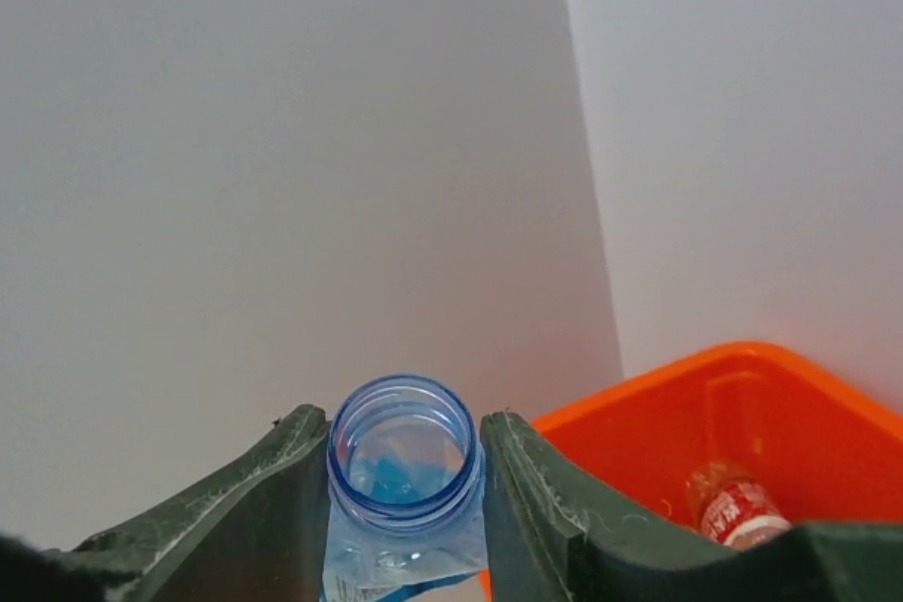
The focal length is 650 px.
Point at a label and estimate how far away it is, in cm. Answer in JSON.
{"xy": [744, 512], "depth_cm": 50.3}
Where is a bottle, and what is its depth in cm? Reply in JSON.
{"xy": [403, 446], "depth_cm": 13.7}
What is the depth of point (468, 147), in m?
0.540
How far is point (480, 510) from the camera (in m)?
0.140
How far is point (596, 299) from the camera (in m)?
0.659
